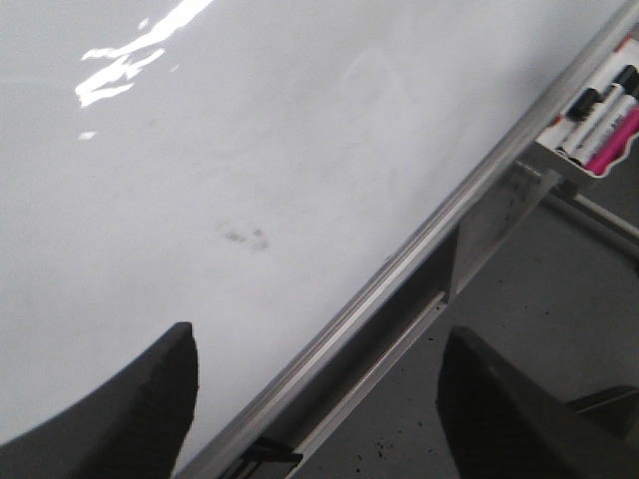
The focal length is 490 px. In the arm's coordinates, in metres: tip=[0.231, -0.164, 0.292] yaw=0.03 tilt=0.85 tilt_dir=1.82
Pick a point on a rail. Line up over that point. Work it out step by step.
Rail: at (419, 250)
Going straight down, the gripper lands at: (416, 461)
Error right in the image ≈ 0.028 m
Error up in the image ≈ 0.105 m
Image right, in the arm's axes = (cos(yaw), sin(yaw)) = (cos(0.03), sin(0.03)) = (1.000, 0.030)
Image up, in the arm's axes = (-sin(yaw), cos(yaw)) = (-0.030, 1.000)
Move = error right · image right + error up · image up = 0.028 · (1.000, 0.030) + 0.105 · (-0.030, 1.000) = (0.025, 0.106) m
Goal = tip + move = (0.231, -0.164) + (0.025, 0.106) = (0.256, -0.058) m
Distance to move = √(0.025² + 0.106²) = 0.109 m
Lined up before the move (within 0.02 m)? 0.109 ≥ 0.02, so no
